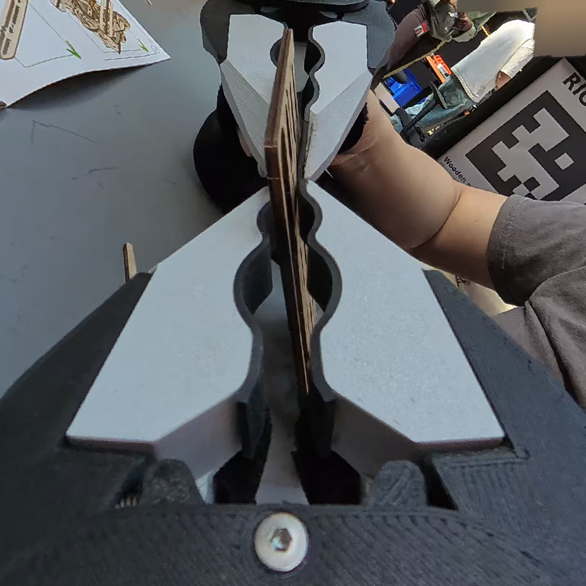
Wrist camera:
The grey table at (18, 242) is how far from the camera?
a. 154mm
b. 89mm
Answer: a.
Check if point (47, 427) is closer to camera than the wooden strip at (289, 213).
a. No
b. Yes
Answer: b.
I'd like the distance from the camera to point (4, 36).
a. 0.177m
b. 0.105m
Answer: a.
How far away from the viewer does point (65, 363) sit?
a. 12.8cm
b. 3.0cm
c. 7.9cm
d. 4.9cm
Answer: c.
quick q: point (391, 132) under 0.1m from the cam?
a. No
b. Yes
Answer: a.
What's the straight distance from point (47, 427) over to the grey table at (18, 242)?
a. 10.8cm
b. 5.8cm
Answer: a.
